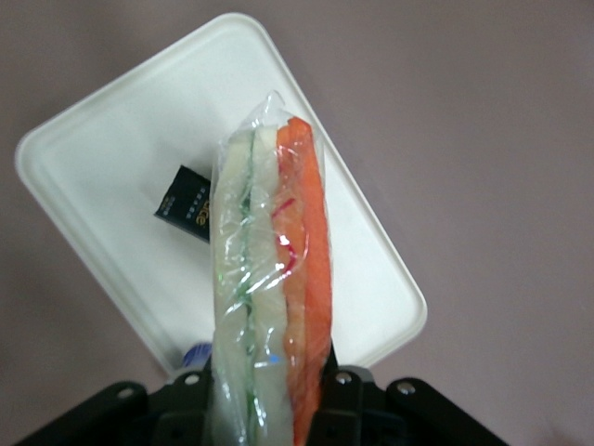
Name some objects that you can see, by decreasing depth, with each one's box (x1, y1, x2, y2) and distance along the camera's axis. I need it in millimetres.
white rectangular tray: [16, 13, 426, 371]; 347 mm
black packet: [155, 165, 211, 243]; 331 mm

